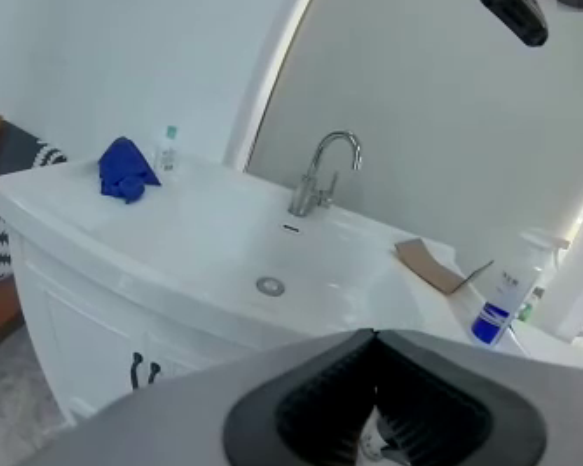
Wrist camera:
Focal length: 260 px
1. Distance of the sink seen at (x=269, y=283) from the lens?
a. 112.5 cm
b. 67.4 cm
b.
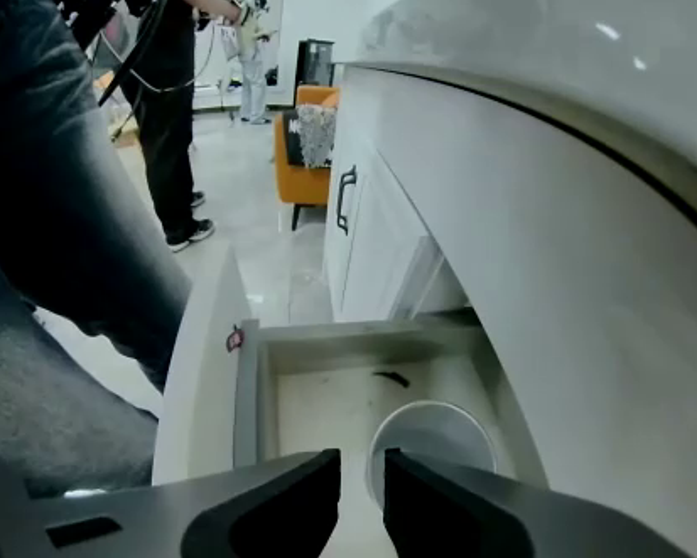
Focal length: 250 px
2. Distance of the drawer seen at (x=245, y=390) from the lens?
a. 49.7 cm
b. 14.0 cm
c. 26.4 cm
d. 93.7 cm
b.
